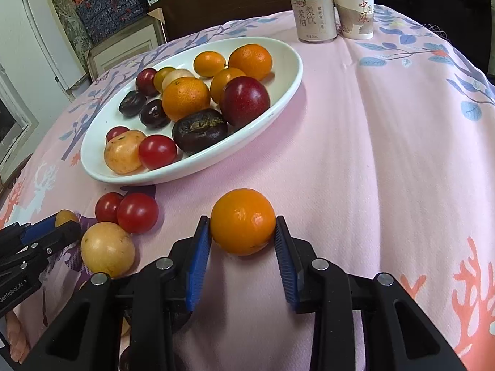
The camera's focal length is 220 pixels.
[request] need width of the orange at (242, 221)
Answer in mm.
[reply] Close to 33 millimeters.
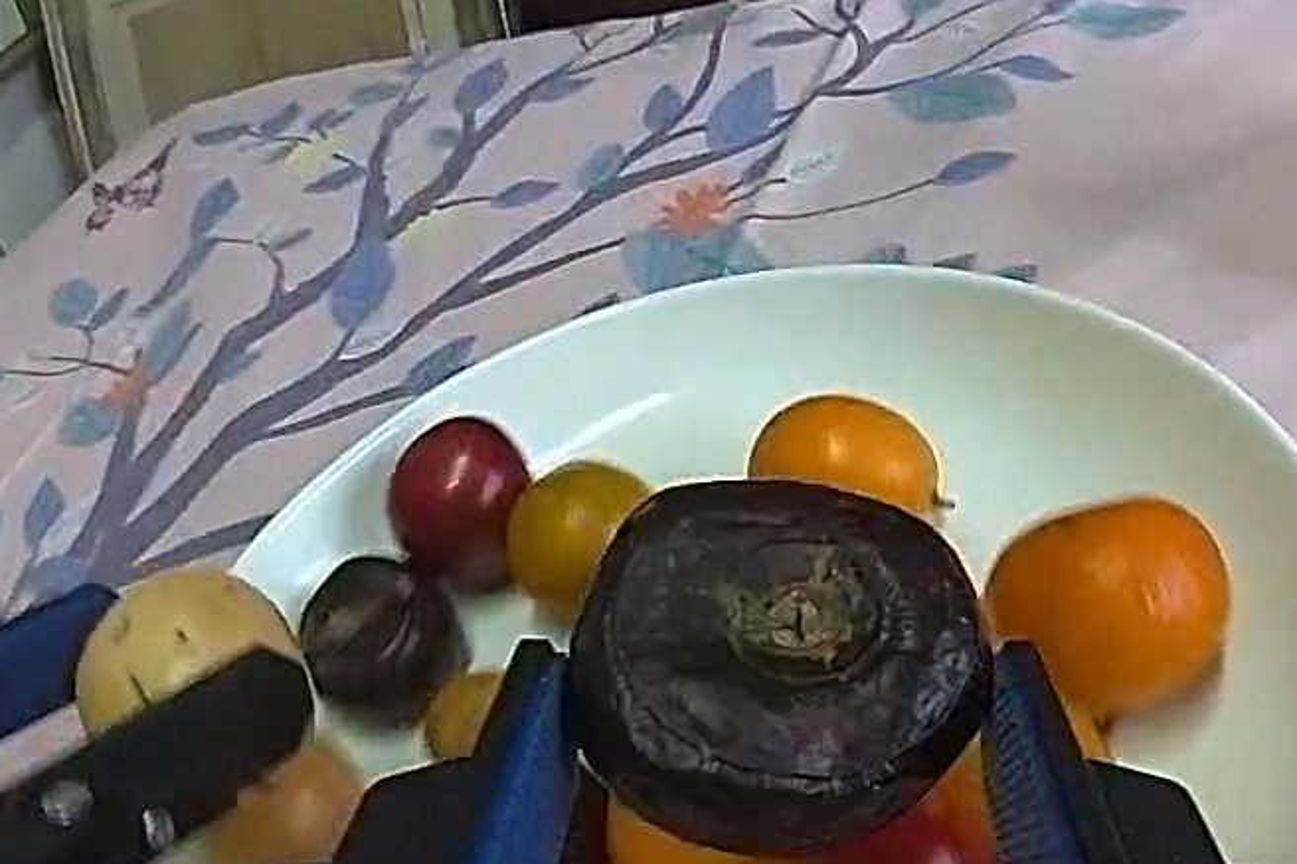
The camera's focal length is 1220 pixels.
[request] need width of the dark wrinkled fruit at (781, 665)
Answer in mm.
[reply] Close to 41 millimeters.
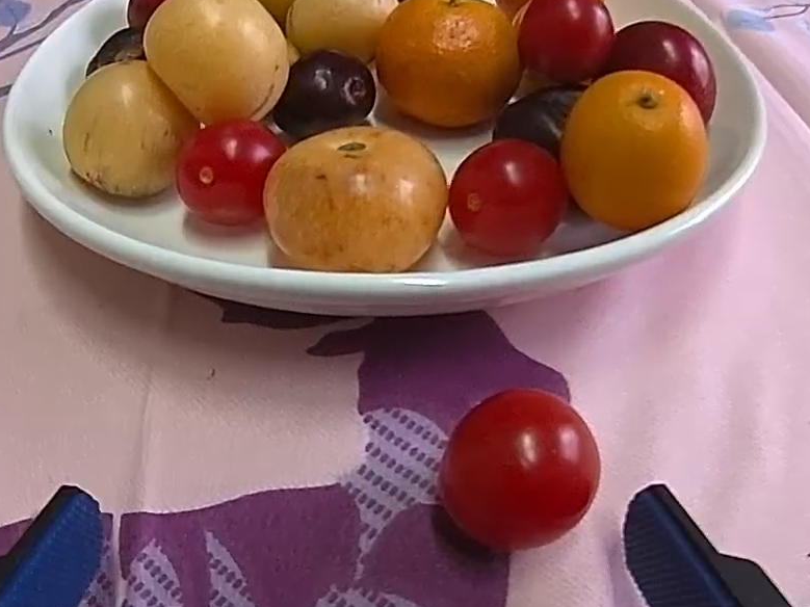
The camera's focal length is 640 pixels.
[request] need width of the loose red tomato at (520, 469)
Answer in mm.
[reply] Close to 31 millimeters.
